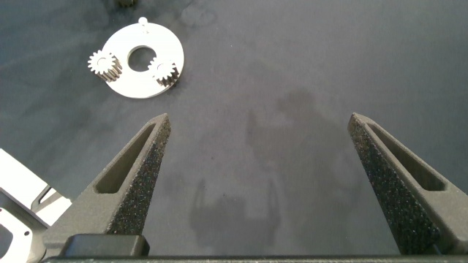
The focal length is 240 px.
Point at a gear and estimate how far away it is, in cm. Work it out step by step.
Position in the image: (104, 64)
Endpoints: (98, 75), (112, 55)
Size in the image = √((112 − 98)² + (75 − 55)²) = 24 px
Actual size ≈ 3.9 cm
Depth = focal length × actual size ÷ size in the image = 240 × 3.9 ÷ 24 = 39.0 cm
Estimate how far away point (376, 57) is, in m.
0.415
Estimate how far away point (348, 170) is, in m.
0.369
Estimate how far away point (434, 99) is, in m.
0.400
